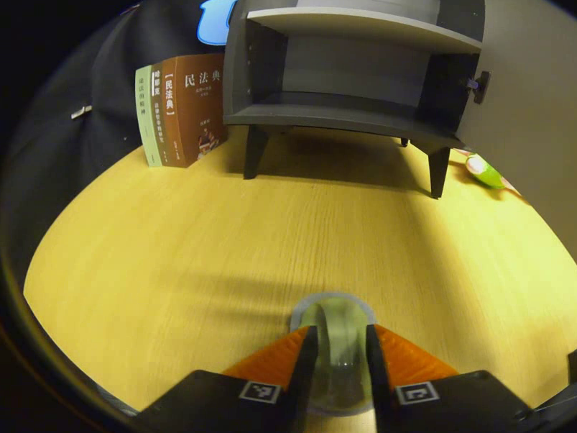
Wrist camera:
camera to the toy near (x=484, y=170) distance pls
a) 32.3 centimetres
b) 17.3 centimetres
a)
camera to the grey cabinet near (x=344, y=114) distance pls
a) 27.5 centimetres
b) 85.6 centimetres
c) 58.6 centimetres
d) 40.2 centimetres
a)
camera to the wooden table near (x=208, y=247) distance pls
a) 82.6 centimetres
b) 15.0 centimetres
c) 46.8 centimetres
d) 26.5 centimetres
d)
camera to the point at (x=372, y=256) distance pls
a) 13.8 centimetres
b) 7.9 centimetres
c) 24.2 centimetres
c)
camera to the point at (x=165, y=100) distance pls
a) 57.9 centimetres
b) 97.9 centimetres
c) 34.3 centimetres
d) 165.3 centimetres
c)
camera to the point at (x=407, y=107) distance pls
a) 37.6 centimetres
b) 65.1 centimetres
a)
